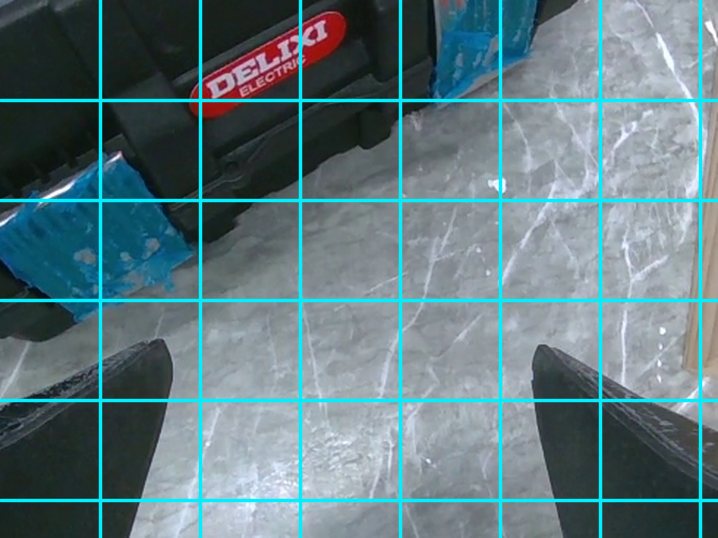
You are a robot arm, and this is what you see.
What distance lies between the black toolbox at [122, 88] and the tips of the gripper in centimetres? 15.5
